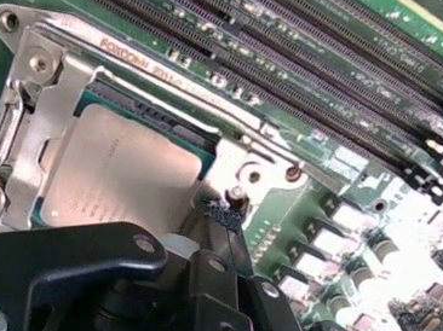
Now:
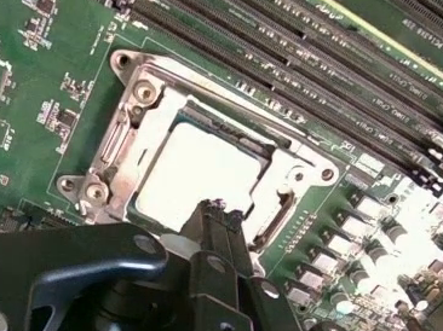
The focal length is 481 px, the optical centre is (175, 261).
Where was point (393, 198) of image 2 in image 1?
[381, 205]
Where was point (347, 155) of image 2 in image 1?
[319, 148]
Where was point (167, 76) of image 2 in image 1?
[69, 41]
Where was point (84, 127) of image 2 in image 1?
out of view
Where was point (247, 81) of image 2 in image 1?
[179, 47]
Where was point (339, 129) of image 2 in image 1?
[307, 114]
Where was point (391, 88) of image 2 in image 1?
[375, 57]
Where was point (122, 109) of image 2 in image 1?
[11, 86]
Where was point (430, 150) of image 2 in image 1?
[428, 141]
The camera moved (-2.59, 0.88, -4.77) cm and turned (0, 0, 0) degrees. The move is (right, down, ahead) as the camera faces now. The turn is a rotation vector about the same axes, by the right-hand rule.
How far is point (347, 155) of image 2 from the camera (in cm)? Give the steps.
In image 1: (319, 148)
Lens distortion: small
Without the rotation = (319, 148) rotated by (0, 0, 0) degrees = (319, 148)
Disparity in x = 319 − 347 = -28 px
Pixels from centre = 319 − 175 = 144 px
Depth = (focal length × move right − pixels from centre × move ahead) ÷ disparity = (481 × (-2.59) − 144 × (-4.77)) ÷ (-28) = (-1245.79 − (-686.88)) ÷ (-28) = -558.91 ÷ (-28) = 20.0 cm
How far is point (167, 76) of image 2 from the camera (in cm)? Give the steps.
In image 1: (69, 41)
Lens distortion: small
Without the rotation = (69, 41) rotated by (0, 0, 0) degrees = (69, 41)
Disparity in x = 69 − 167 = -98 px
Pixels from centre = 69 − 175 = -106 px
Depth = (focal length × move right − pixels from centre × move ahead) ÷ disparity = (481 × (-2.59) − (-106) × (-4.77)) ÷ (-98) = (-1245.79 − 505.62) ÷ (-98) = -1751.41 ÷ (-98) = 17.9 cm
